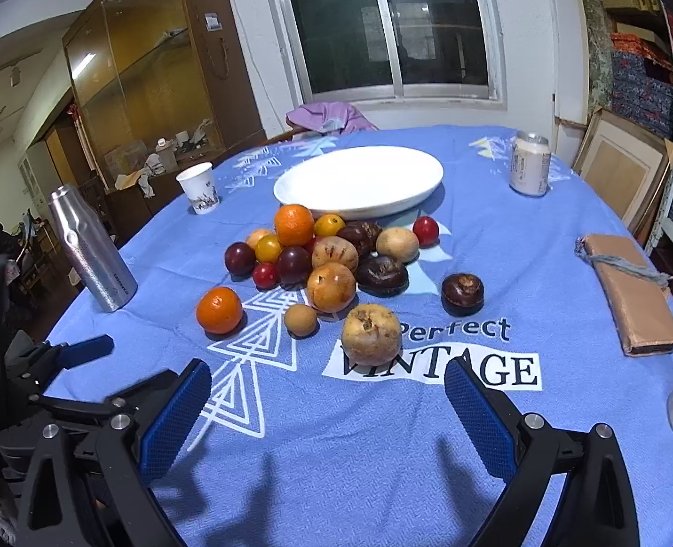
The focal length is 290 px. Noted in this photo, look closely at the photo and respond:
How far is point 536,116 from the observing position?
109.3 cm

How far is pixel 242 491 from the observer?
14.1 cm

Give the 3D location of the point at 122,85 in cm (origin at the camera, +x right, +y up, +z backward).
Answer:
(-126.7, 113.9, -109.0)

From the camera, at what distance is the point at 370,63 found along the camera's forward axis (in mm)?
1301

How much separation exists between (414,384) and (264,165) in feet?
2.053

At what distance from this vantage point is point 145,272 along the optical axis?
1.256ft

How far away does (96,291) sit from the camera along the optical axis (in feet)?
1.003

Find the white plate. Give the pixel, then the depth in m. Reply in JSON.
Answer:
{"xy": [360, 181], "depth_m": 0.459}

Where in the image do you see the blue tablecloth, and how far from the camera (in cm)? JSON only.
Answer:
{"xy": [491, 250], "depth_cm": 28.6}

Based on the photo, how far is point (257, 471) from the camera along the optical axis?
15.3cm

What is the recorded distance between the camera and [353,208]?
32.4 centimetres

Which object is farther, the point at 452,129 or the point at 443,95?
the point at 443,95

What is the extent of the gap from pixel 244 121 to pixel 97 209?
1.196 m

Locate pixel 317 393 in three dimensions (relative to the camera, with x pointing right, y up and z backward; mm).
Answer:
(-13, -86, -194)

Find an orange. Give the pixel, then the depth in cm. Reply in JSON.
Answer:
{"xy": [293, 223], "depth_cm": 28.8}

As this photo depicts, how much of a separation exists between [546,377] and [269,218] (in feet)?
1.325

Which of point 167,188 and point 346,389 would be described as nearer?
point 346,389

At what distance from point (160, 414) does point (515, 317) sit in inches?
9.86

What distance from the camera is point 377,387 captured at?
187 millimetres

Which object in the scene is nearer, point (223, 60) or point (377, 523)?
point (377, 523)
